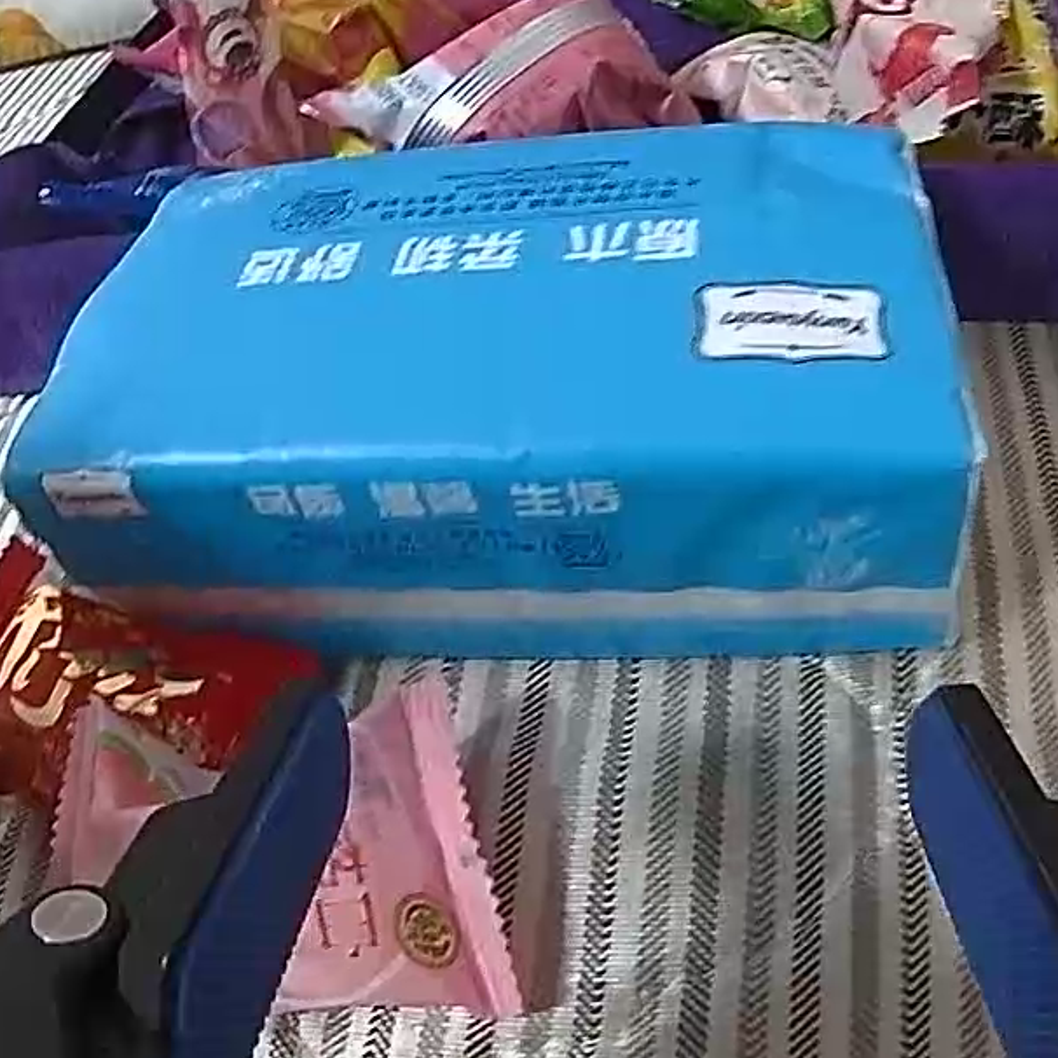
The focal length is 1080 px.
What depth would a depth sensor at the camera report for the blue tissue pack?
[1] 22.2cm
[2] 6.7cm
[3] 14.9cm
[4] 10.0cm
[3]
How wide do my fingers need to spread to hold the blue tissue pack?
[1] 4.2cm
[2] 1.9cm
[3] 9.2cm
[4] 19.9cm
[3]
